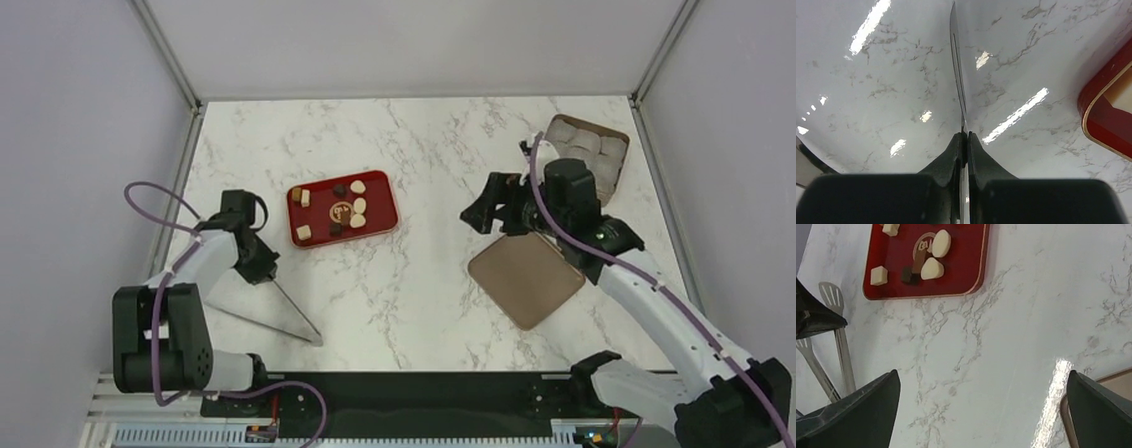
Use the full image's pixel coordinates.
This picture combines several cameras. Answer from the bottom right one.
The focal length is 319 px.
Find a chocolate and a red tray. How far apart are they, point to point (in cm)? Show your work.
Chocolate: pixel (941, 243), depth ≈ 45.1 cm
Red tray: pixel (967, 246), depth ≈ 44.8 cm
Difference in the image plane ≈ 3.9 cm
Depth difference = 45.1 - 44.8 = 0.3 cm
Total distance = sqrt(difference in the image plane^2 + depth difference^2) = sqrt(3.9^2 + 0.3^2) = 3.9 cm
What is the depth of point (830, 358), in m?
0.590
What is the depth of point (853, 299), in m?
0.576
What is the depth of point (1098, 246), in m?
0.349
